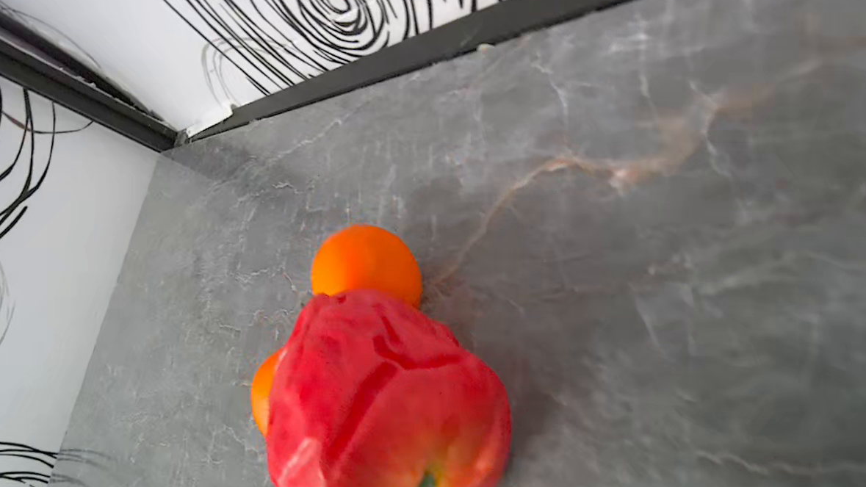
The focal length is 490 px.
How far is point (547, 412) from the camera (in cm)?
15.1
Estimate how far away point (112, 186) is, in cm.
62.8
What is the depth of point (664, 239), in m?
0.140
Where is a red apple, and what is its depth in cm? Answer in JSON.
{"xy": [391, 411], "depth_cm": 12.1}
